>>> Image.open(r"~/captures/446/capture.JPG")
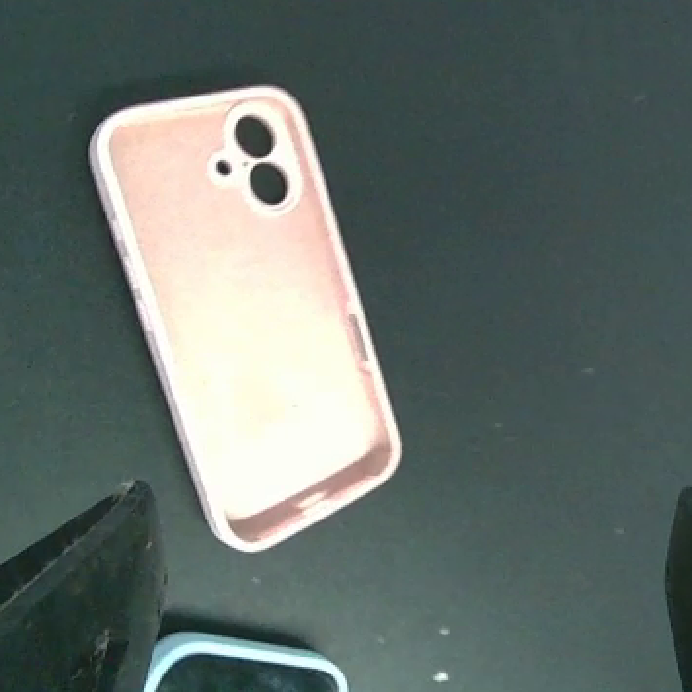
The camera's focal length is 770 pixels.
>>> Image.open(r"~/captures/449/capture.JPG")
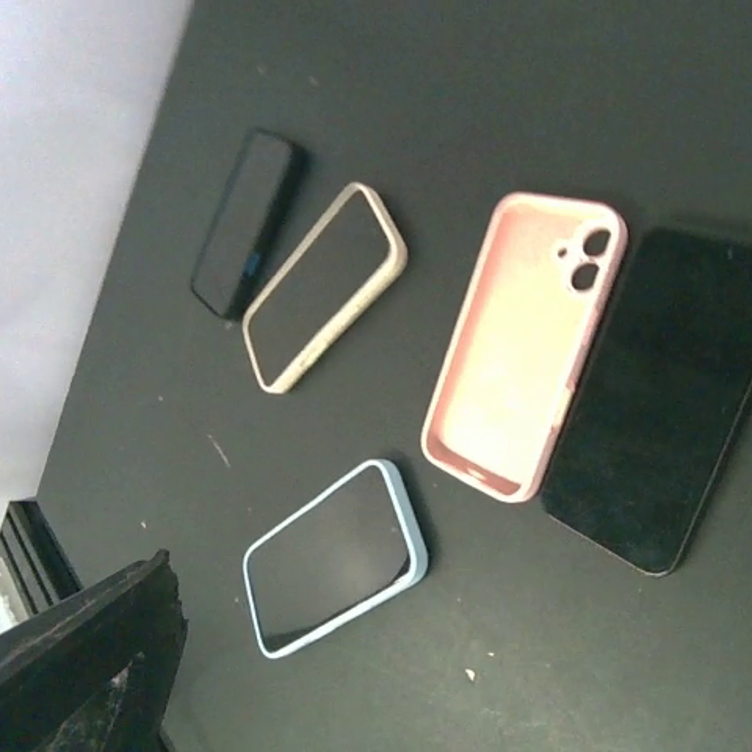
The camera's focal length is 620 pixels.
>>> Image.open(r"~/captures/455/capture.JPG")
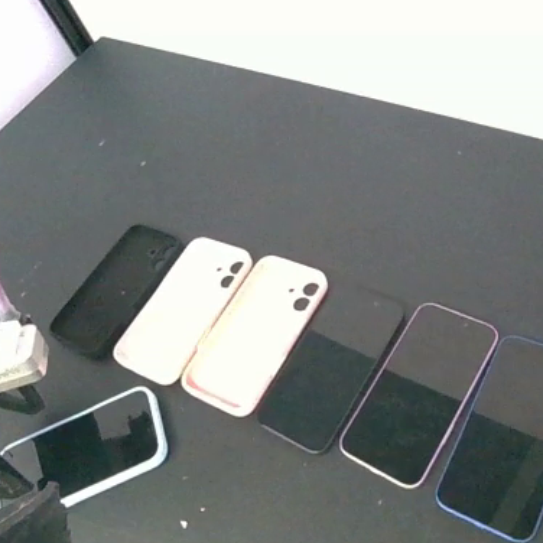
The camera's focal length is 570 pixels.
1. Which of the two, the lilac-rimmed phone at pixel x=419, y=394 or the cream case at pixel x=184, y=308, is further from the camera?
The cream case
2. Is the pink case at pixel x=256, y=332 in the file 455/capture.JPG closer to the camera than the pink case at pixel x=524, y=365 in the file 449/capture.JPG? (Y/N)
N
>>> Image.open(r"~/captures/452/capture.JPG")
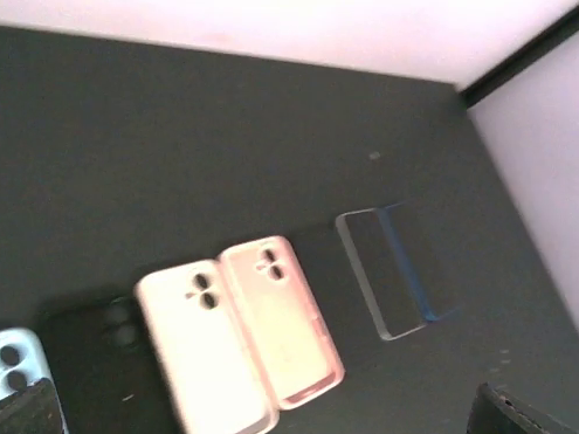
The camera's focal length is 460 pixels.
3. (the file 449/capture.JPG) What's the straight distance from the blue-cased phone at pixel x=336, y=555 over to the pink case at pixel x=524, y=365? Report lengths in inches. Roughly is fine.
Around 7 inches
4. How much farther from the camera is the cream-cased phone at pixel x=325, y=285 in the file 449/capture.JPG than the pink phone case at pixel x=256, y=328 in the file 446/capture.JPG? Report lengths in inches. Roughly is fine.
6 inches
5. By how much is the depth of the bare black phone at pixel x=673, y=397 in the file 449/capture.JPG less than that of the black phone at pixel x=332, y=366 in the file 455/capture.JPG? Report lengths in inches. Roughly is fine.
8 inches
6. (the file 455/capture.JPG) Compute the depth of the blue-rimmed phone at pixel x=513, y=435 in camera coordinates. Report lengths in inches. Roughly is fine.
Around 16 inches
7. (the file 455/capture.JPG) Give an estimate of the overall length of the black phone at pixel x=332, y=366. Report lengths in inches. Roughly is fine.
Around 6 inches
